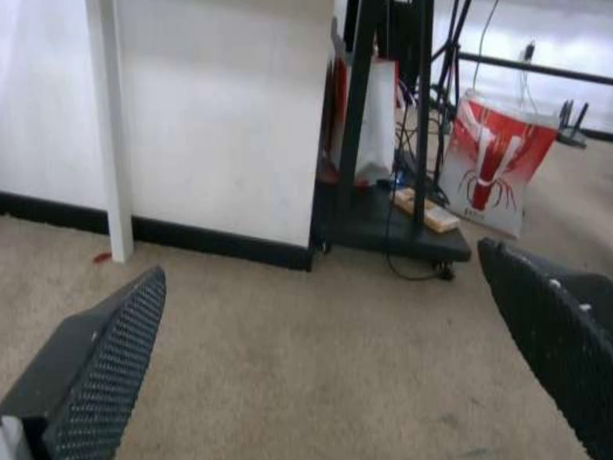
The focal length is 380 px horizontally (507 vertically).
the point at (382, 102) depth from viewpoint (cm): 102.7
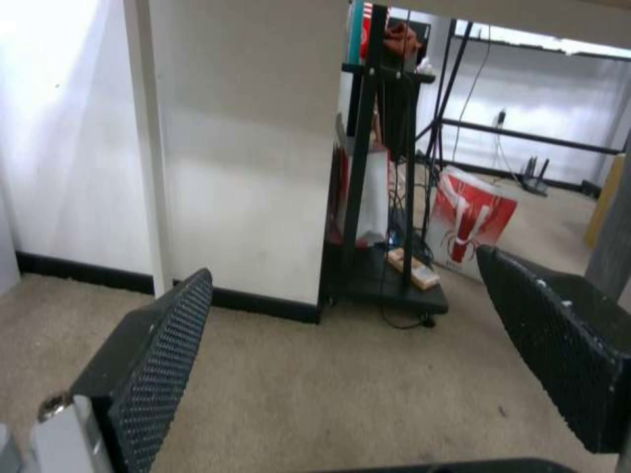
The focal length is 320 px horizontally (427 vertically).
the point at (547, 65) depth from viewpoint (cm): 260.4
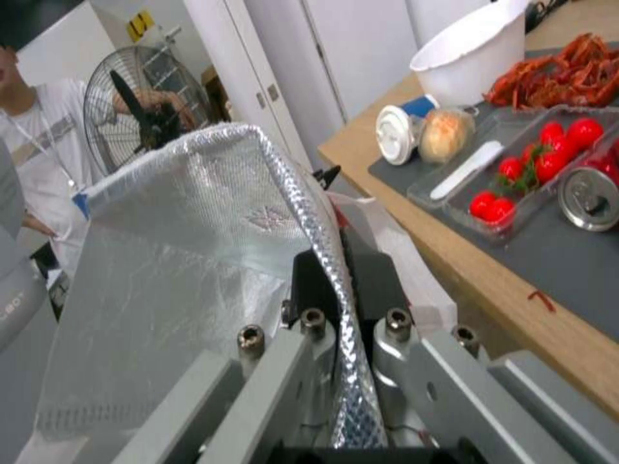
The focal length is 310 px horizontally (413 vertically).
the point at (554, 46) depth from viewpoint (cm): 60.6
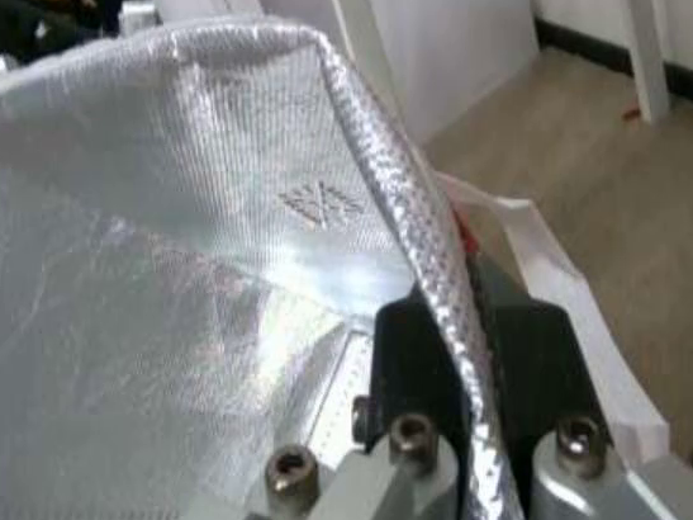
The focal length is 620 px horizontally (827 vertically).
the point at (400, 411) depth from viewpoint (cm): 10.2
